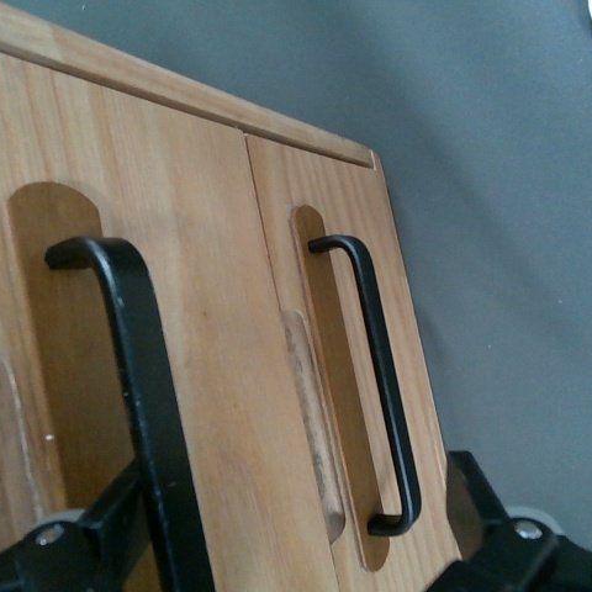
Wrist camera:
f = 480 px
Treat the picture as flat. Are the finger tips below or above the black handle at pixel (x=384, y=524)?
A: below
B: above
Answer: B: above
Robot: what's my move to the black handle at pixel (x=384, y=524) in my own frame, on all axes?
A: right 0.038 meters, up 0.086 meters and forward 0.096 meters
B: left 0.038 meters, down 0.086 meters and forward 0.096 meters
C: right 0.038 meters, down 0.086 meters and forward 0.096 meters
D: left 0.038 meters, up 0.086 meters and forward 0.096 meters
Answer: C: right 0.038 meters, down 0.086 meters and forward 0.096 meters
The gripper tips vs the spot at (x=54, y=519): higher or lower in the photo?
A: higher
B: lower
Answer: A: higher
